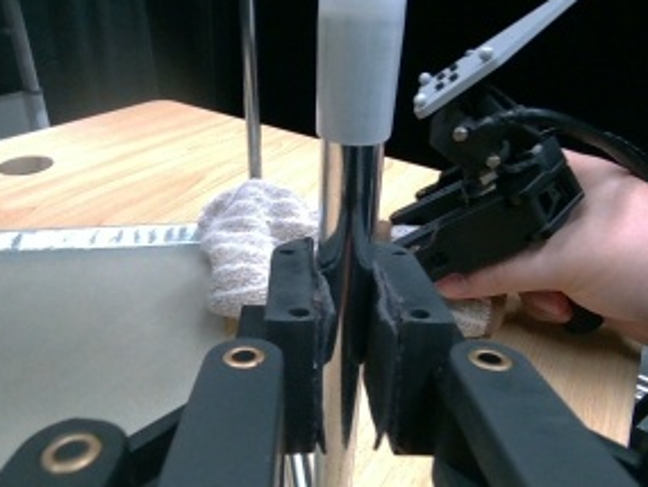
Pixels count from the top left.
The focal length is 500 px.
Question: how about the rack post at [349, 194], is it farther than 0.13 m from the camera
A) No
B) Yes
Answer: A) No

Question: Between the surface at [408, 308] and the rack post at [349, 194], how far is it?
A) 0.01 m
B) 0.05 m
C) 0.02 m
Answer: C) 0.02 m

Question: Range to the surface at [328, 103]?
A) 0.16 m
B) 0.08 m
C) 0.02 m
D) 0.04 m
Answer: B) 0.08 m

